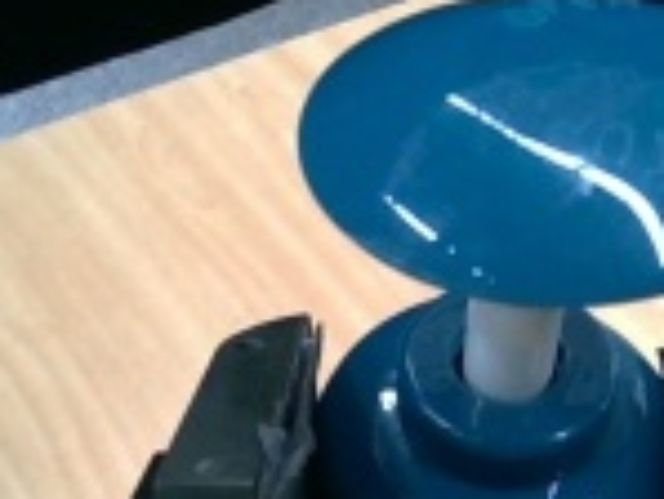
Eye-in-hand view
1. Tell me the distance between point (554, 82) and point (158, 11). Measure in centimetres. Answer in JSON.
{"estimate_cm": 138.5}
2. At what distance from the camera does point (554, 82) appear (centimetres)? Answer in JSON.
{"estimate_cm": 6.4}
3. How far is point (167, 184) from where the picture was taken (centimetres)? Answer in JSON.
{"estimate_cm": 49.8}
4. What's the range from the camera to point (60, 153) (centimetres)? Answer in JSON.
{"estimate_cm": 51.9}
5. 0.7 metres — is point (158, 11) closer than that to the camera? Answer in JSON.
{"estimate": false}
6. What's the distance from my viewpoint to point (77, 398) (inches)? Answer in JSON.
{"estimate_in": 15.7}
